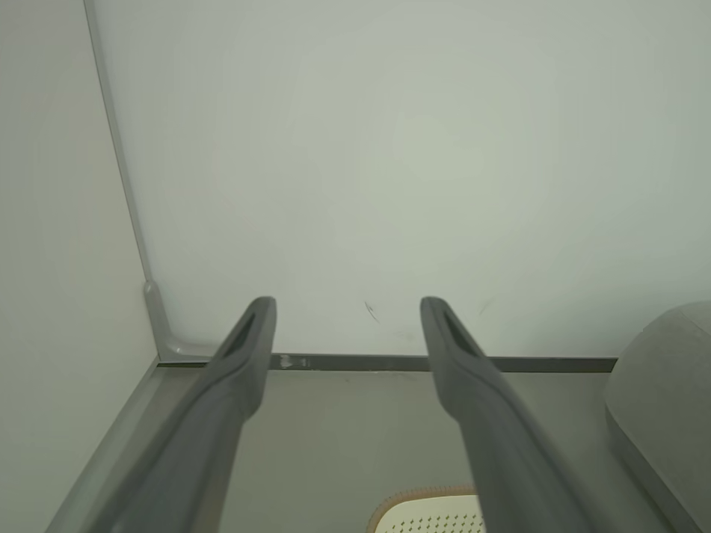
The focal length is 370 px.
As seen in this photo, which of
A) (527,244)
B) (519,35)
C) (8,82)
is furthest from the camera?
(527,244)

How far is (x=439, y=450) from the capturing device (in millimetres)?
715

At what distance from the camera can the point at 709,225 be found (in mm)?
764

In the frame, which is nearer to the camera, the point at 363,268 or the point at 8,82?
the point at 8,82

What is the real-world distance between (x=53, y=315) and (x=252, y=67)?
1.747ft

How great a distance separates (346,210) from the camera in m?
0.766

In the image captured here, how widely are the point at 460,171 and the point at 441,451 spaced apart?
0.571 metres

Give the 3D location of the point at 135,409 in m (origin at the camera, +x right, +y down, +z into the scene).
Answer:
(-0.466, 0.304, 0.738)

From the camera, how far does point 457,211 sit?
30.12 inches

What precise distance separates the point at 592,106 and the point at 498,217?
0.263 meters

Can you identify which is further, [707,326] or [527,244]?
[527,244]

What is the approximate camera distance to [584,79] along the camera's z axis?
65.5cm

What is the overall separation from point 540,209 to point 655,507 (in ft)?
1.966

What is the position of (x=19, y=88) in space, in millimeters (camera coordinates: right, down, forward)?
(-457, -244, 476)

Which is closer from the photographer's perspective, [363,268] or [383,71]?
[383,71]

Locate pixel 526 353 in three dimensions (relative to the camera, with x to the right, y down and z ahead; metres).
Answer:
(0.443, 0.225, 0.912)

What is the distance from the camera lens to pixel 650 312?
0.856 meters

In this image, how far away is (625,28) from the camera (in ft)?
2.017

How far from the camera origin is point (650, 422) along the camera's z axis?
1.847ft

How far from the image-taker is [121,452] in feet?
2.190

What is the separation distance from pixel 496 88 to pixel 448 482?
74.1cm

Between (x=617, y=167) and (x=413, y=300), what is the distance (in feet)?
1.645

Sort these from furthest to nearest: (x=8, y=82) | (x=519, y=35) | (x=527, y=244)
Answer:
(x=527, y=244)
(x=519, y=35)
(x=8, y=82)
